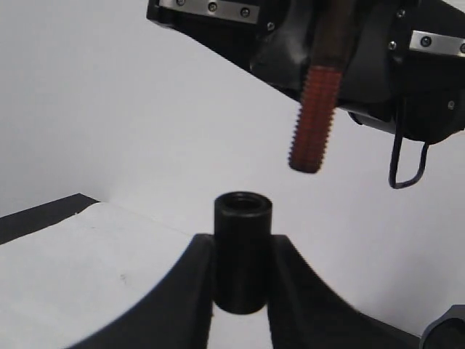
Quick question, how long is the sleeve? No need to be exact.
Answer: Roughly 0.04 m at its longest.
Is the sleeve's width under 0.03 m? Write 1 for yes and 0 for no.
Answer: 1
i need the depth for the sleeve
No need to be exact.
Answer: The camera is 0.10 m from the sleeve.
